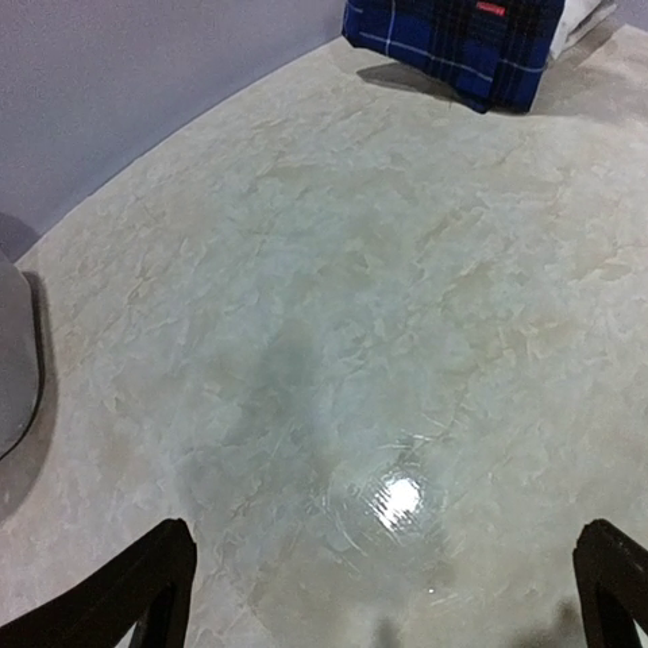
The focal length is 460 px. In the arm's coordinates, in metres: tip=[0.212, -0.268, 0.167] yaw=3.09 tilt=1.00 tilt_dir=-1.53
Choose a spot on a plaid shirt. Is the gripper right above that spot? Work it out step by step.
Plaid shirt: pixel (486, 47)
Spot straight below the gripper: (424, 567)
Gap right in the picture ≈ 0.084 m
Gap up in the picture ≈ 0.411 m
Picture right, in the arm's axes = (cos(yaw), sin(yaw)) = (cos(3.09), sin(3.09)) = (-0.999, 0.052)
Picture up, in the arm's axes = (-sin(yaw), cos(yaw)) = (-0.052, -0.999)
Move = gap right × picture right + gap up × picture up = 0.084 × (-0.999, 0.052) + 0.411 × (-0.052, -0.999) = (-0.105, -0.406) m
Target = tip + move = (0.212, -0.268) + (-0.105, -0.406) = (0.107, -0.674) m
Length of the move = √((-0.105)² + (-0.406)²) = 0.419 m
Lined up (within 0.02 m)? 0.419 ≥ 0.02, so no
